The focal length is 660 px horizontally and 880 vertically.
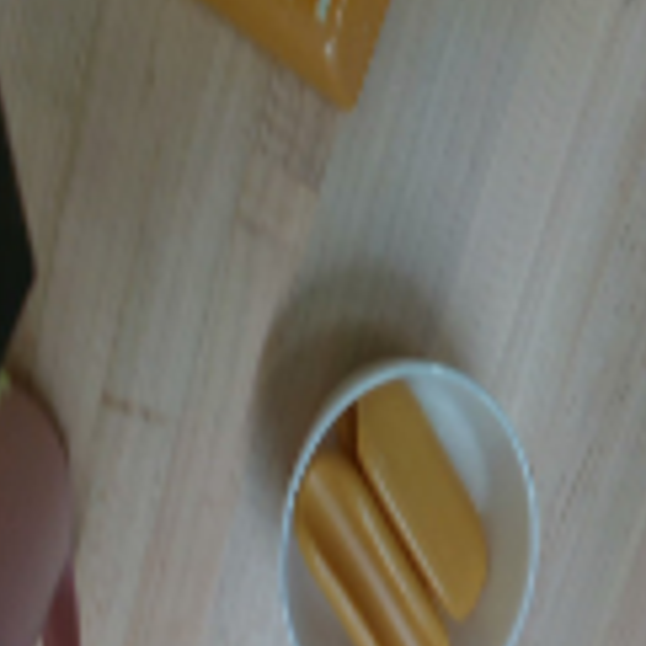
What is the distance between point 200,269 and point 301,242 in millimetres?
45

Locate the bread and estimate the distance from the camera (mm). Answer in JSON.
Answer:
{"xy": [306, 29], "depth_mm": 250}

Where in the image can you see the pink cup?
(24, 520)

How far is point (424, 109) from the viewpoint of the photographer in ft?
0.94

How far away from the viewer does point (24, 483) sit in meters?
0.25

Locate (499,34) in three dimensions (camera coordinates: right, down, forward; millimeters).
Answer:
(76, -93, 285)

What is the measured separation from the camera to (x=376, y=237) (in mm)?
293

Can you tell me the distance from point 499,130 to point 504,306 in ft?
0.20

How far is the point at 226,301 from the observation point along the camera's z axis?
0.947 ft

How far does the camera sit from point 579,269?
0.996 feet

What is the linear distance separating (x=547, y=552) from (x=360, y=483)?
0.11 metres

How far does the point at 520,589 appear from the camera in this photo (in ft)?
0.91

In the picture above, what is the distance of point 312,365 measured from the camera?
0.976ft

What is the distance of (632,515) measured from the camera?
0.32 meters

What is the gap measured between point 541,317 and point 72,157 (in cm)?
21.2

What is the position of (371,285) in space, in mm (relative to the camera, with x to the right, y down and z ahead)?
(22, -13, 295)
